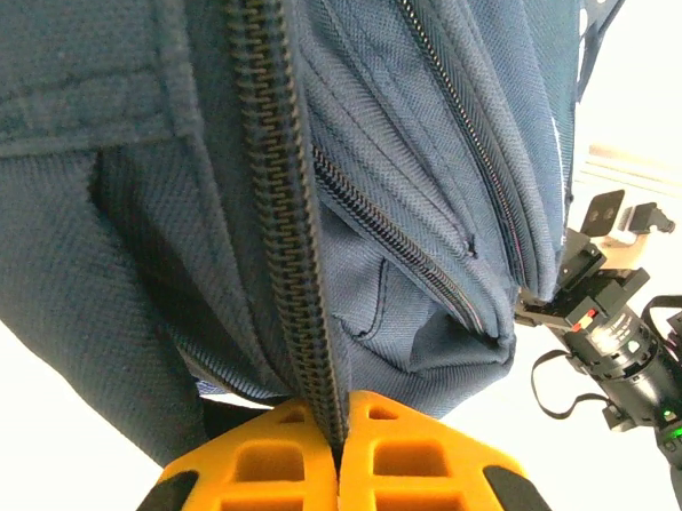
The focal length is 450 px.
### What's the distance to the spot at pixel (7, 336) from the camera position?
Somewhere near 6 inches.

### How far does the camera sit from the spot at pixel (50, 482)?
Maybe 8 inches.

### what is distance of the spot at pixel (462, 94) to the camera
3 inches or so.

### The spot at pixel (664, 101) — depth?
Around 28 inches.

### For the spot at pixel (536, 402) and the spot at pixel (252, 394), which is farther from the camera?
That's the spot at pixel (536, 402).

### how far is the spot at pixel (462, 94) from the spot at pixel (664, 101) in real life
approx 33 inches

